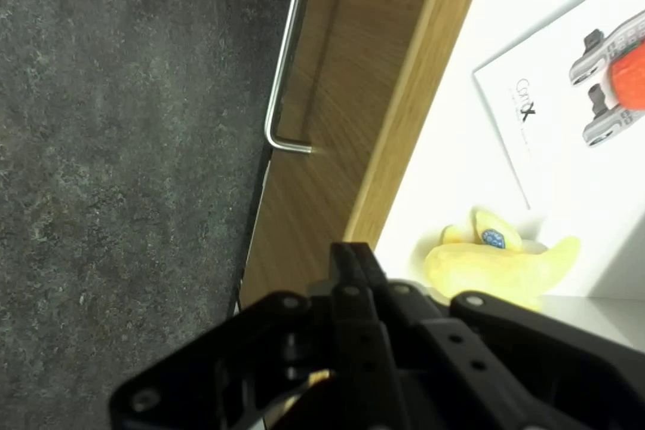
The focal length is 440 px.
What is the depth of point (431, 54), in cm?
17.0
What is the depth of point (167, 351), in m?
1.399
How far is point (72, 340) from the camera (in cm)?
131.3
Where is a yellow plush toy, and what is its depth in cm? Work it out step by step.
Position in the image: (489, 266)
Endpoints: (436, 246), (558, 282)
Size in the image = √((558 - 436)² + (282 - 246)²) = 127 px
Physical size ≈ 9.8 cm
Depth = focal length × physical size / size in the image = 440 × 9.8 / 127 = 34.0 cm
